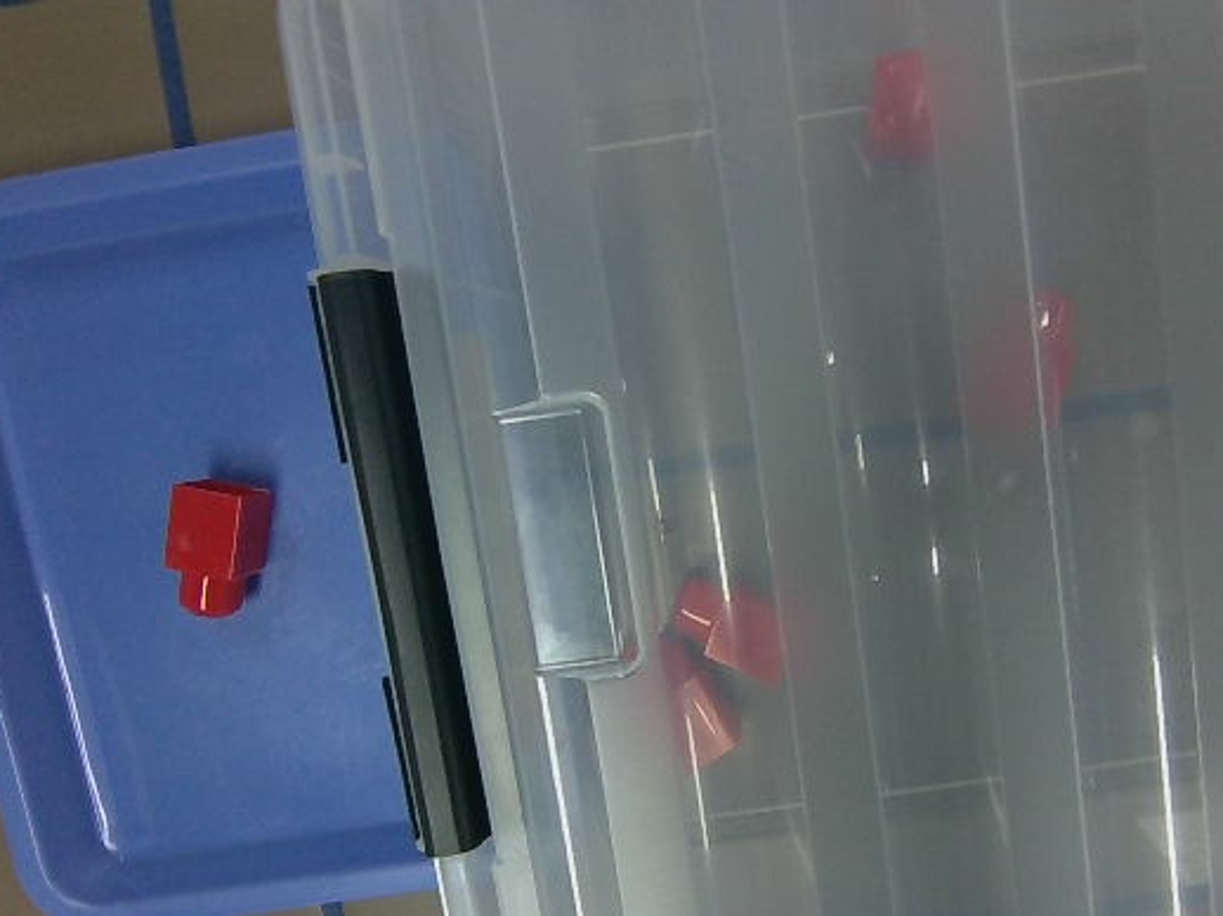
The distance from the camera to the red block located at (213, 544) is 47cm.
